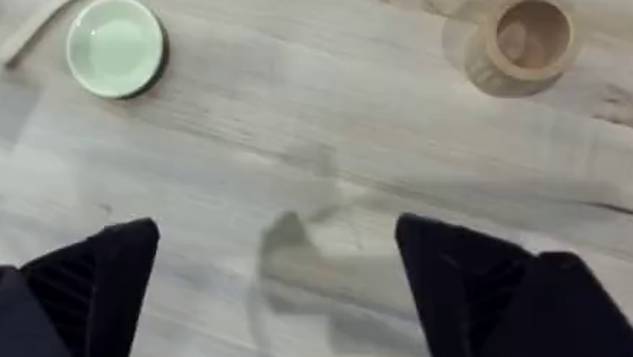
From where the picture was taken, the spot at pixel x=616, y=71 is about 0.397m away.
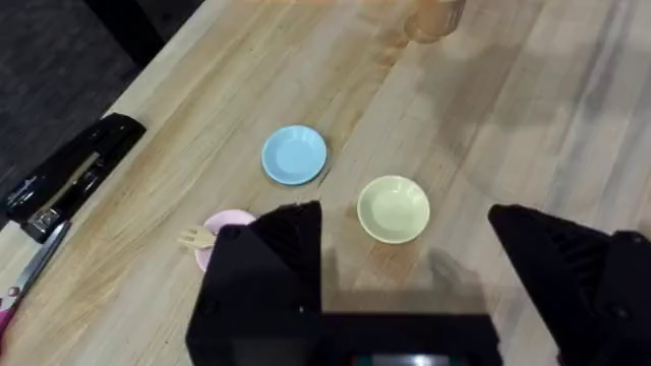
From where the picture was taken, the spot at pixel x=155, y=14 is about 1.776m away.
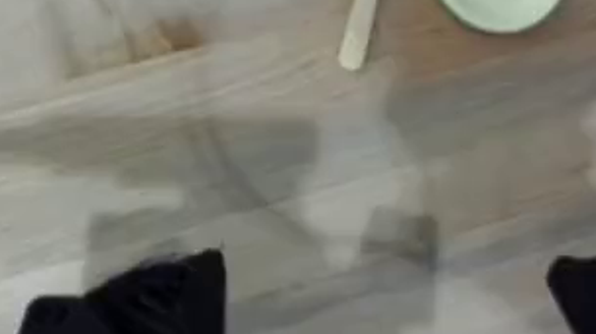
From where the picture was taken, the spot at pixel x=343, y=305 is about 0.395m away.
